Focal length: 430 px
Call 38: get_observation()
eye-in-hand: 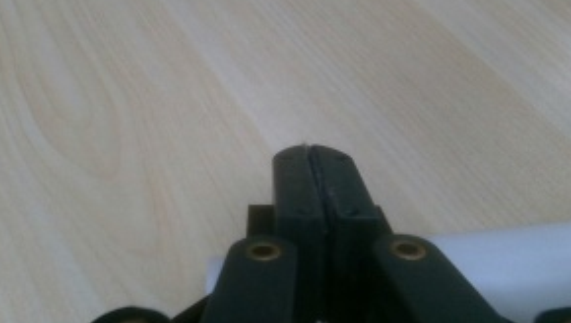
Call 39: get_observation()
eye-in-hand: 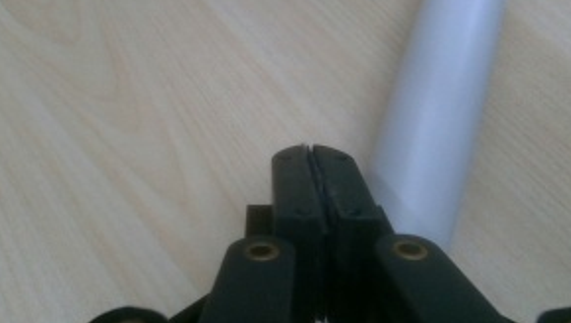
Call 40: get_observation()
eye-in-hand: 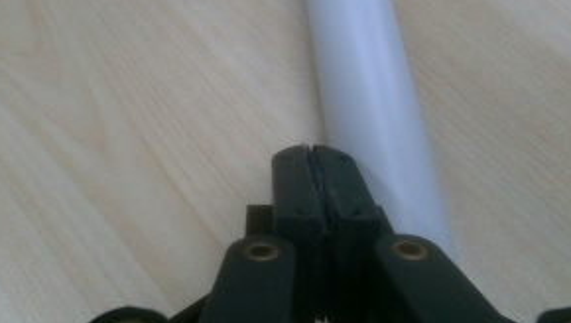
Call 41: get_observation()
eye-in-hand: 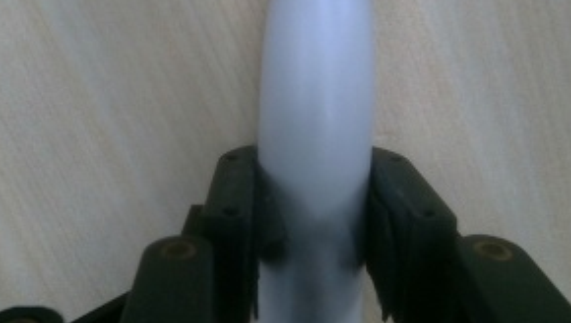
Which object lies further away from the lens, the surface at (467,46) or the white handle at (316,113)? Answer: the surface at (467,46)
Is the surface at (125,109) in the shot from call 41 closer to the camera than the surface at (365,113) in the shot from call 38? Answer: yep
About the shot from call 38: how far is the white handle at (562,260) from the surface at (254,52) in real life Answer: 11.3 cm
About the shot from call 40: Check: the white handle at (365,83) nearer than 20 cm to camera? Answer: yep
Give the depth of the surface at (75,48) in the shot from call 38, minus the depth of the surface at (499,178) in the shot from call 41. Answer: 4.0 cm
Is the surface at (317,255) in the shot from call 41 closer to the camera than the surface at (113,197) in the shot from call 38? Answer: yep
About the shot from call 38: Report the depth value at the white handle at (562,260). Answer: 9.1 cm
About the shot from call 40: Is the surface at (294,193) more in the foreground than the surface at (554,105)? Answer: yep
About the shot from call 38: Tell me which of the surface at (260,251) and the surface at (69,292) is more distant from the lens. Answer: the surface at (69,292)
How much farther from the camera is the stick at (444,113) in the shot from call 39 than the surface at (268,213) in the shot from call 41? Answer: 3.9 cm
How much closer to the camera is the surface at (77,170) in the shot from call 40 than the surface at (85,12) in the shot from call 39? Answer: 2.8 cm
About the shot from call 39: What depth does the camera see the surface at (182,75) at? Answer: 14.7 cm
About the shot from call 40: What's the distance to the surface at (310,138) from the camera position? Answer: 13.3 cm
